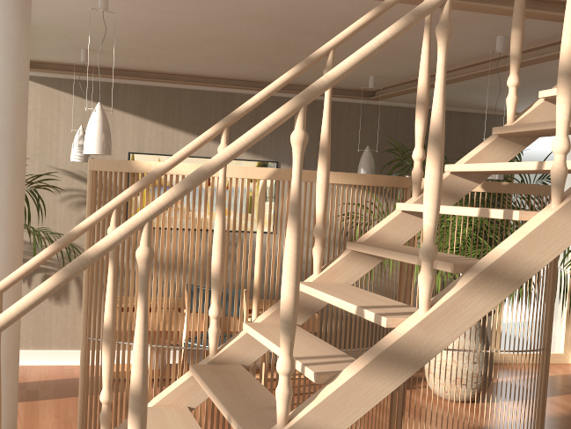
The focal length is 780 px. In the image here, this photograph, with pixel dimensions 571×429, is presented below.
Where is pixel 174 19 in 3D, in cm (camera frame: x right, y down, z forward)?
(-63, -110, 442)

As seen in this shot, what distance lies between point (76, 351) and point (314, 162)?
2.64m

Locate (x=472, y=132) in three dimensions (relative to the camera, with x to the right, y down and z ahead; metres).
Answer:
(1.73, -0.76, 7.46)

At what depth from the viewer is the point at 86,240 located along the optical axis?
10.9 ft

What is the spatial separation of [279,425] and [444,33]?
122 centimetres

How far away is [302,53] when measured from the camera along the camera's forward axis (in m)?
5.31

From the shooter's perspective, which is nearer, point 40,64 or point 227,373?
point 227,373

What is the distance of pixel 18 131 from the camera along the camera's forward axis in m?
3.09

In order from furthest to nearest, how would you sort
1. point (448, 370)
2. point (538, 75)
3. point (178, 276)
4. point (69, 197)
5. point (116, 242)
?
point (69, 197)
point (448, 370)
point (538, 75)
point (178, 276)
point (116, 242)

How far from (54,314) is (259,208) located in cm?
368

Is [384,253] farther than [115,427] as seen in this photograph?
No

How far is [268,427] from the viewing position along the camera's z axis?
2299 millimetres

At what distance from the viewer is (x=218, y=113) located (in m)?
6.72

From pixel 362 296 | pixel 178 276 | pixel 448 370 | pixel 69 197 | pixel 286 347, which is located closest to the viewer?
pixel 286 347

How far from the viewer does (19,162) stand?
311 cm

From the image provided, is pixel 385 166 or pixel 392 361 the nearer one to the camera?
pixel 392 361

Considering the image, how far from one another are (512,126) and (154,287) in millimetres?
1620

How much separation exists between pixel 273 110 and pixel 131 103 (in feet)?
4.05

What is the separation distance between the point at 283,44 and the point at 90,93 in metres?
2.10

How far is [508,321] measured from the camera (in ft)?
25.3

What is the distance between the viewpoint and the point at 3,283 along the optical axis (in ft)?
9.31

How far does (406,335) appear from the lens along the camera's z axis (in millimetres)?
2299

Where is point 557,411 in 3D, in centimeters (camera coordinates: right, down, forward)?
(205, 149, 601)
